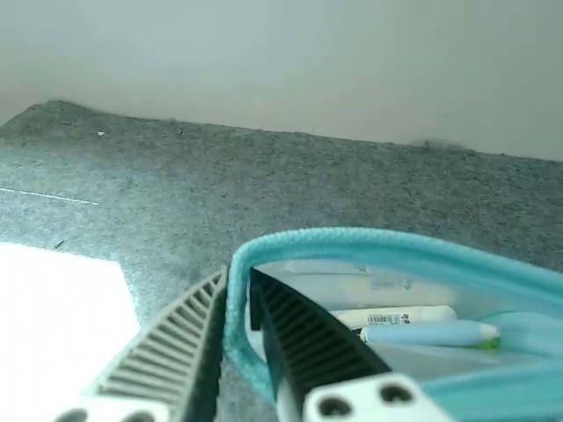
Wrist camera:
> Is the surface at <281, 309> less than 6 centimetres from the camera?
no
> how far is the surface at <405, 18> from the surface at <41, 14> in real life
459 millimetres
